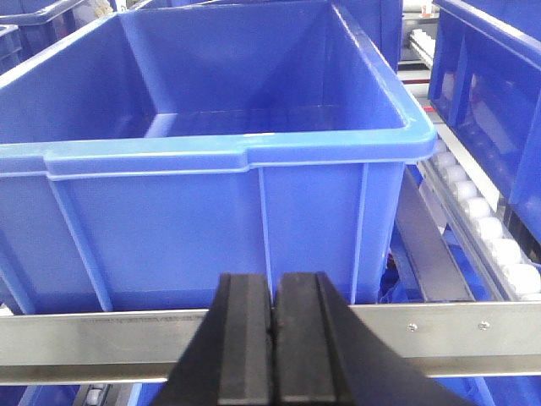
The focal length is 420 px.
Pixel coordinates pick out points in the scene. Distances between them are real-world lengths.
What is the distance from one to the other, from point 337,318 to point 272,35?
608mm

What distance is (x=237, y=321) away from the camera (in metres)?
0.09

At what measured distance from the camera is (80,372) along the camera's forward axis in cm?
37.9

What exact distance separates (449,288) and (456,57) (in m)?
0.36

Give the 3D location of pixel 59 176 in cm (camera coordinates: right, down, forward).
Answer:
(-13.0, -0.8, 26.0)

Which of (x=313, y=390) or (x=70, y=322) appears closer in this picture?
(x=313, y=390)

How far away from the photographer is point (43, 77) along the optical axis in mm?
429

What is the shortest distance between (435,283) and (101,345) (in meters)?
0.29

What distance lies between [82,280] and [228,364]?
294 mm

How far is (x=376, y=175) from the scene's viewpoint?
26.8cm

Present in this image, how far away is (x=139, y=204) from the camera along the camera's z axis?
0.29 m

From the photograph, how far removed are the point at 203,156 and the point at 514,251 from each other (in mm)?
329

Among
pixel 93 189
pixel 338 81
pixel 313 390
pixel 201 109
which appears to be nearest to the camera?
pixel 313 390

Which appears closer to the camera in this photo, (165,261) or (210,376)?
(210,376)

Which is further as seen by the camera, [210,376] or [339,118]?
[339,118]

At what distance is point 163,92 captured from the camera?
0.69 meters

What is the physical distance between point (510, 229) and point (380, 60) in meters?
0.23

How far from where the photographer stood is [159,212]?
291mm

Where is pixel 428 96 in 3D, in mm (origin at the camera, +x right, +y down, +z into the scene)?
(254, -150, 678)

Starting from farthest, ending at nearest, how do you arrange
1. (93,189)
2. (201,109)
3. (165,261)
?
(201,109) > (165,261) > (93,189)

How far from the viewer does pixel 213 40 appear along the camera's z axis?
0.65 metres

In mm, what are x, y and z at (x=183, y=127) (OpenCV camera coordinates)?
(-140, -99, 670)

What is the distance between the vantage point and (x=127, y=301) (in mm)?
346
